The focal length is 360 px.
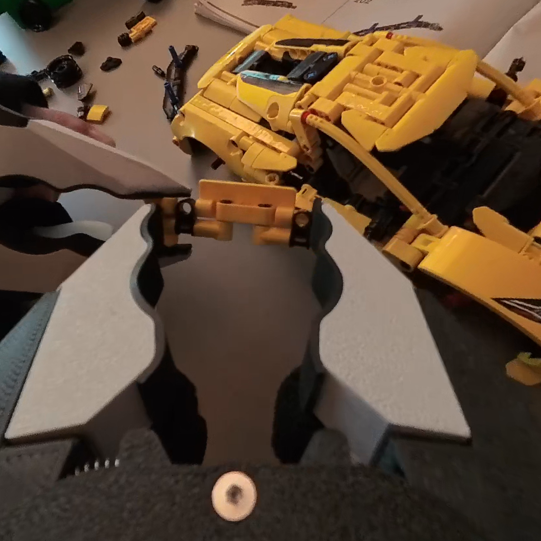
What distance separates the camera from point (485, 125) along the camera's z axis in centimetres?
17.9

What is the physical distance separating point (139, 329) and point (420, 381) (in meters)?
0.058

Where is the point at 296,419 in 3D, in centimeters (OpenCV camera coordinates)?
(1.1, 6.9, 17.9)

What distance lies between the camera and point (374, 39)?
18.6cm

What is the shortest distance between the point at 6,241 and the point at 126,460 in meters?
0.128

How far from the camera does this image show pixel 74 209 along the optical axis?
26.2cm

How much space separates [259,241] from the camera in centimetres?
14.6

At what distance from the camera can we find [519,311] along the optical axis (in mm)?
137

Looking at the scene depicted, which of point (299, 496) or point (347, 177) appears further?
point (347, 177)

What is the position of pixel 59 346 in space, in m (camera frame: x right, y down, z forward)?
(-0.045, 0.016, 0.074)

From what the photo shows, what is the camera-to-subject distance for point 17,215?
0.167m

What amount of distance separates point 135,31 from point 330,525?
16.75 inches

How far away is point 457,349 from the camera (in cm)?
8.0

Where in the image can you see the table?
(108, 7)

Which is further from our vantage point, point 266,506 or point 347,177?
point 347,177

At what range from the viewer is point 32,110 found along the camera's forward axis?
0.464 ft
